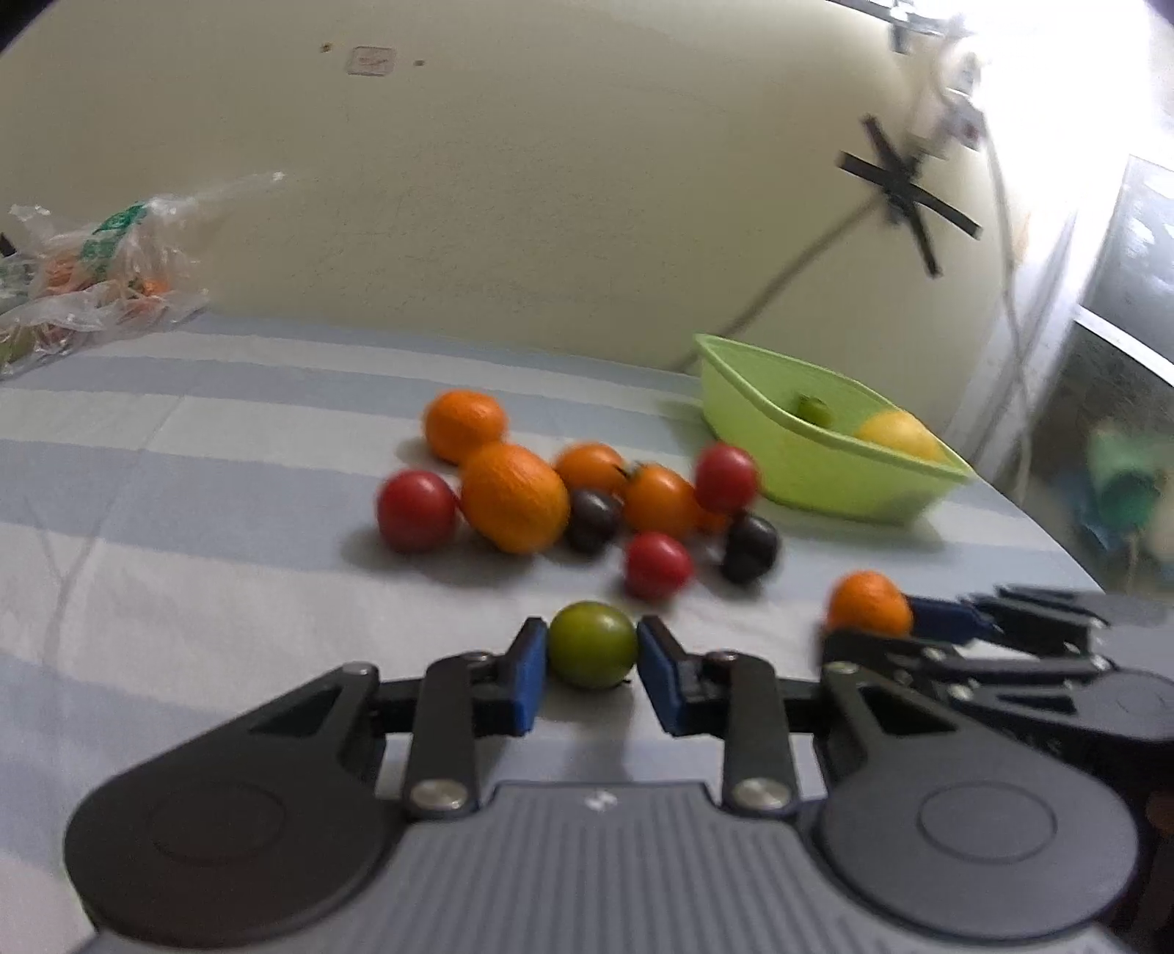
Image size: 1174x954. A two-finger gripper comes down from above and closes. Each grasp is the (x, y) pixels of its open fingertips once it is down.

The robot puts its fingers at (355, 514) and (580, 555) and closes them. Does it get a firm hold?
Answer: Yes

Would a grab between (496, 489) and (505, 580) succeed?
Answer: Yes

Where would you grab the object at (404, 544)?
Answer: [[368, 494], [587, 548]]

